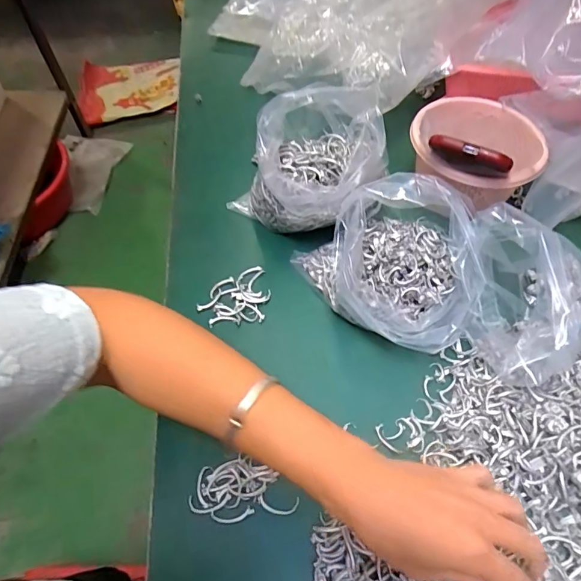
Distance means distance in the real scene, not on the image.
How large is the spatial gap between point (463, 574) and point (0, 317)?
11.95 inches

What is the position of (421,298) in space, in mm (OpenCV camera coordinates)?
(123, 7, 410)

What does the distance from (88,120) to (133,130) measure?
6.10 inches

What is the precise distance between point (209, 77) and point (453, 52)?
34.5cm

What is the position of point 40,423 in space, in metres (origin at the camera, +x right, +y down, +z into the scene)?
(-0.601, 0.319, 1.122)

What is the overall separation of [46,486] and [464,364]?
3.306ft

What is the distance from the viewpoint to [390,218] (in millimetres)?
465

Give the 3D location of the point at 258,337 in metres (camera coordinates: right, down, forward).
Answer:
(-0.030, 0.046, 0.442)

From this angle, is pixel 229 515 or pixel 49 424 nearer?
pixel 229 515

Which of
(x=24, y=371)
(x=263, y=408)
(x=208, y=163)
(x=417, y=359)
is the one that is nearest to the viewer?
(x=24, y=371)

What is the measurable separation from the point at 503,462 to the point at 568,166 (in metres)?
0.393

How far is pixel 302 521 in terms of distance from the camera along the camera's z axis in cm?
34.9

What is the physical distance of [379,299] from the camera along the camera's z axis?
0.413 meters

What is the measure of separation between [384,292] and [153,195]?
45.13 inches

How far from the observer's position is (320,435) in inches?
11.82

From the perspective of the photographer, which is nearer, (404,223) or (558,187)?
(404,223)

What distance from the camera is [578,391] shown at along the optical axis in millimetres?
376

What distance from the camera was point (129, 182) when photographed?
58.29 inches

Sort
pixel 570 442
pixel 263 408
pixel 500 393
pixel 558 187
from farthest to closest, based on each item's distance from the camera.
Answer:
pixel 558 187 → pixel 500 393 → pixel 570 442 → pixel 263 408

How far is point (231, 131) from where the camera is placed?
674 mm

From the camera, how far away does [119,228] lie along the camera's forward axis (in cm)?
137.8

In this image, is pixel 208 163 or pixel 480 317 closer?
pixel 480 317

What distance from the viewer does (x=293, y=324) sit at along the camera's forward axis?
45.2cm
